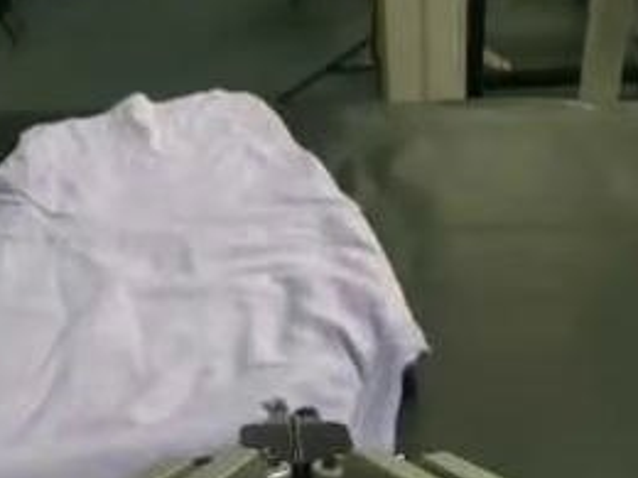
What distance is there between point column 35, row 6 and point column 602, row 123? (Unit: centimetres) Round it. -> 349
From the camera, how far is point column 516, row 251? (Unit: centimetres) Round it. -> 36
Of the two, point column 344, row 118 and point column 35, row 6, which one is farther back? -> point column 35, row 6
Find the depth of point column 202, row 30. (Unit: centimetres) Round it. -> 305
How far off is point column 629, row 69 from whoever took this picture? (Unit: centimetres) Round it. -> 229
